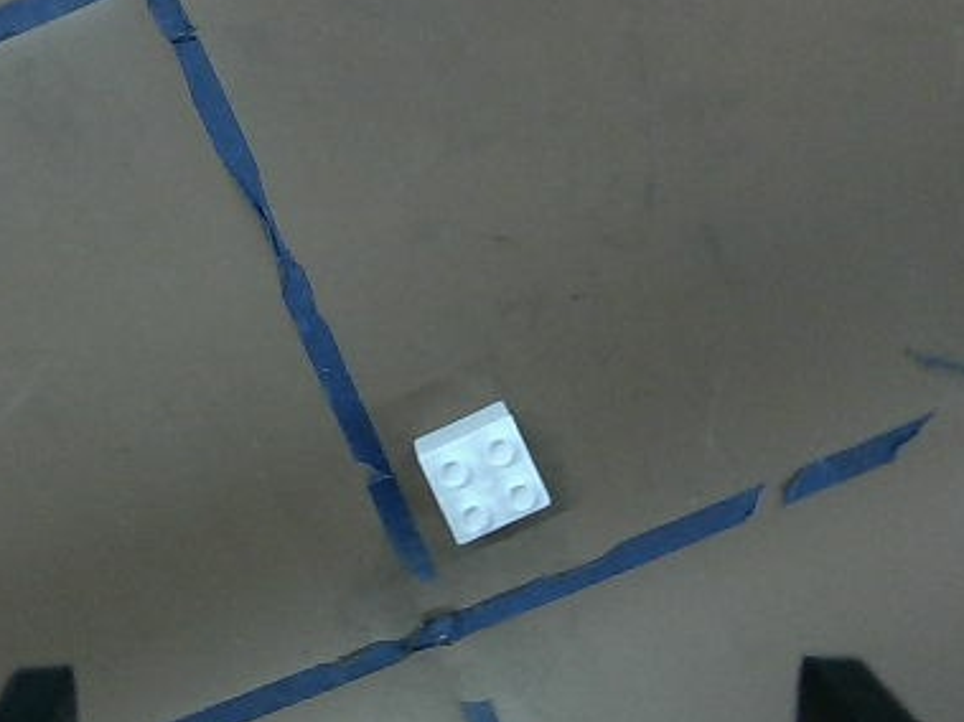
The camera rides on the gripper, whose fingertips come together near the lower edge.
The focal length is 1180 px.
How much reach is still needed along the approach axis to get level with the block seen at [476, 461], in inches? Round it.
8
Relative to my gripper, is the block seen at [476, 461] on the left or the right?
right
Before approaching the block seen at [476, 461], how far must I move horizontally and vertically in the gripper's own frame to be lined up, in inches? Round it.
1 right, then 1 down
